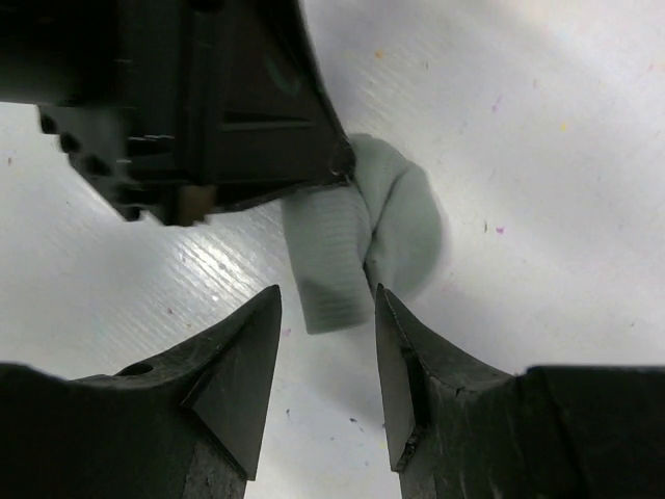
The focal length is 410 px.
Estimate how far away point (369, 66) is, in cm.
18.7
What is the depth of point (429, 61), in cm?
18.5
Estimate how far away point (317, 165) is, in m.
0.150
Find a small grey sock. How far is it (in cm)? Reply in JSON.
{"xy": [368, 233], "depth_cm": 17.4}
